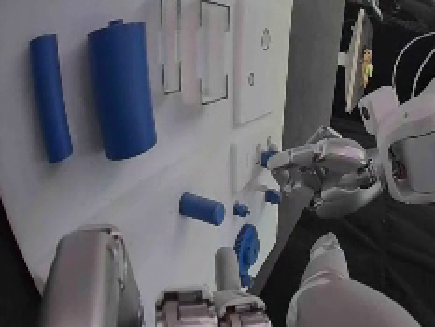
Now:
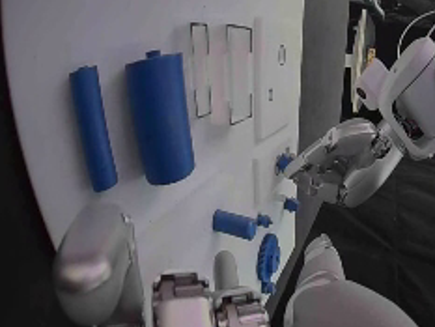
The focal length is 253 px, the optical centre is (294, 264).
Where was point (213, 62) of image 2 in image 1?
[185, 38]
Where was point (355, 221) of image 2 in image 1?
[344, 221]
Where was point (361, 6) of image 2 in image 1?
[359, 6]
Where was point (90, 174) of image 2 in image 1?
[45, 144]
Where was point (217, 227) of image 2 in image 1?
[185, 210]
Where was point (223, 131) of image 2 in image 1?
[194, 111]
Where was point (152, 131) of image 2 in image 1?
[109, 102]
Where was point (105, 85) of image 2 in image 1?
[64, 53]
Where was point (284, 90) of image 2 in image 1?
[267, 77]
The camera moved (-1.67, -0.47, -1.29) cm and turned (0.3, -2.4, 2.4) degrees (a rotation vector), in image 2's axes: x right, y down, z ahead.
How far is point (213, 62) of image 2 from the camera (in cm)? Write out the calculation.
Same point in image 1: (185, 38)
Lens distortion: too large to triangulate
Depth ≈ 15.7 cm
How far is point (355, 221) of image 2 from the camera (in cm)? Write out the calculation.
Same point in image 1: (344, 221)
Lens distortion: too large to triangulate
Depth ≈ 131.2 cm
